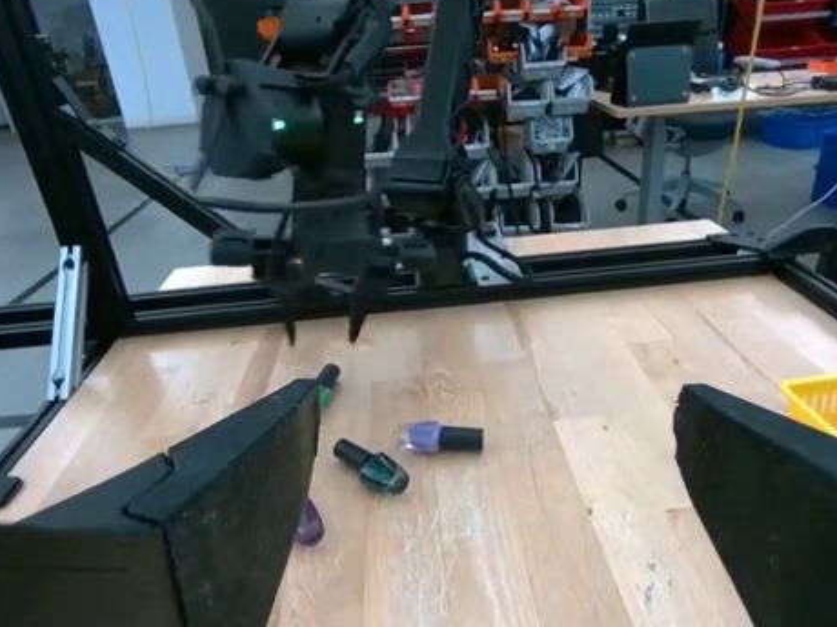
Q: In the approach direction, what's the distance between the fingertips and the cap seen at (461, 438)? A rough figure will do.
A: The forward distance from the fingertips along the gripper's axis to the cap seen at (461, 438) is 27cm.
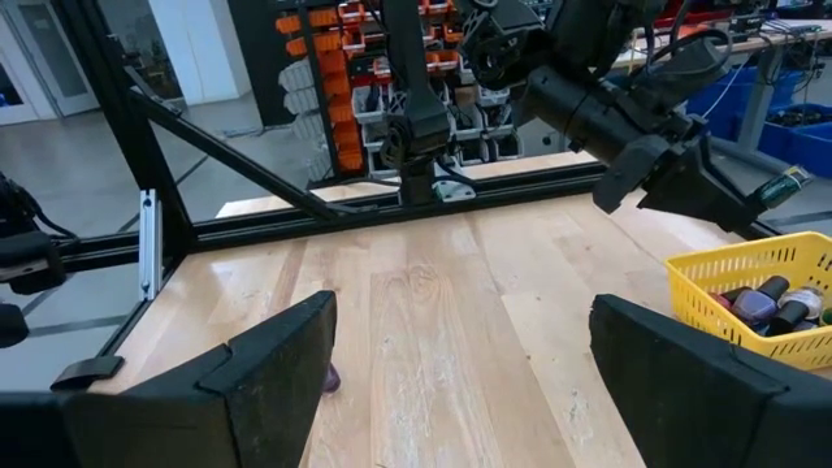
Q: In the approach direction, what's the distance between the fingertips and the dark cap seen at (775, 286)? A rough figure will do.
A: The forward distance from the fingertips along the gripper's axis to the dark cap seen at (775, 286) is 23cm.
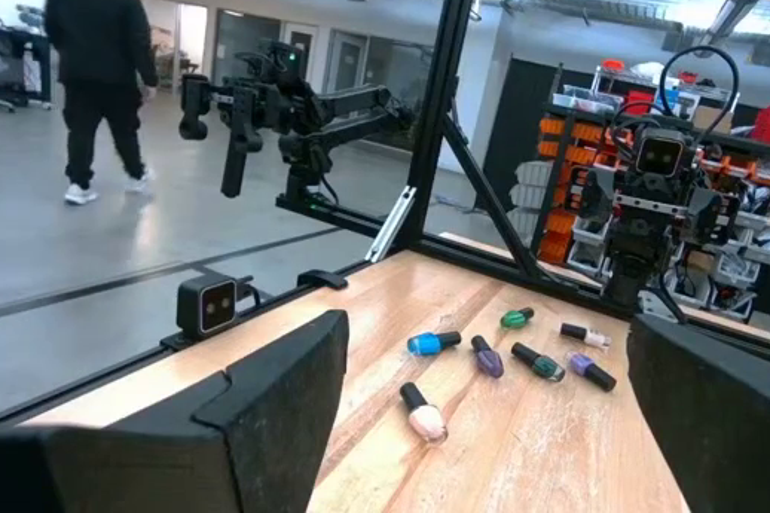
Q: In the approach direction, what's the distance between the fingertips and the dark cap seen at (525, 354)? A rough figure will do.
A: The forward distance from the fingertips along the gripper's axis to the dark cap seen at (525, 354) is 35cm.
